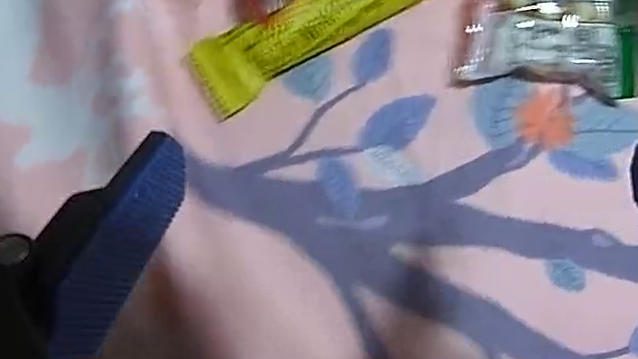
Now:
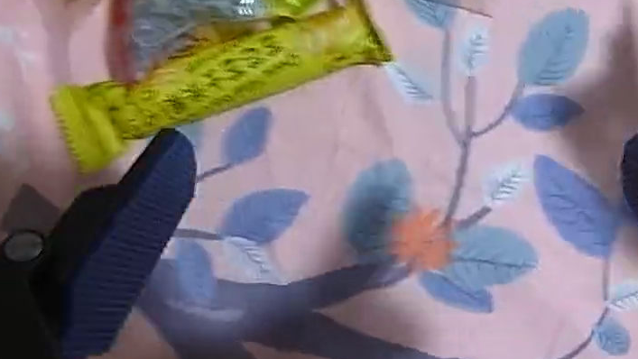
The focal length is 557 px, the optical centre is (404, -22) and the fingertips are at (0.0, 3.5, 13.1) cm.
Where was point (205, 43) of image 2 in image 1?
out of view
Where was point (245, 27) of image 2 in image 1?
out of view
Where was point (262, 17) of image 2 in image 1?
out of view
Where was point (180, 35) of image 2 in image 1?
out of view
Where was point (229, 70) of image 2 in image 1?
out of view
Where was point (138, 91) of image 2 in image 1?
[274, 25]
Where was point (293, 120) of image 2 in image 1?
[412, 33]
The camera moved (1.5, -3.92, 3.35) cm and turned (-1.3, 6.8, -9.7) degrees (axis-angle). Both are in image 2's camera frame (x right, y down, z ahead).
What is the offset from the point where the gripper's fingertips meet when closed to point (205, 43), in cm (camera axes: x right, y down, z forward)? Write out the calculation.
In image 1: out of view, so can't triangulate
Depth ≈ 19.9 cm
Right of the camera ≈ -7.5 cm
Down from the camera ≈ 2.5 cm
From the fingertips = (right, down, depth) − fingertips = (-7.5, 2.5, 19.9) − (0.0, 3.5, 13.1) = (-7.5, -1.0, 6.8) cm
Is that point where the fingertips would close? no
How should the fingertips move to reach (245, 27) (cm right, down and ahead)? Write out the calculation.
In image 1: out of view, so can't triangulate
Depth ≈ 20.3 cm
Right of the camera ≈ -6.0 cm
Down from the camera ≈ 1.9 cm
From the fingertips = (right, down, depth) − fingertips = (-6.0, 1.9, 20.3) − (0.0, 3.5, 13.1) = (-6.0, -1.6, 7.2) cm
Is that point where the fingertips would close? no
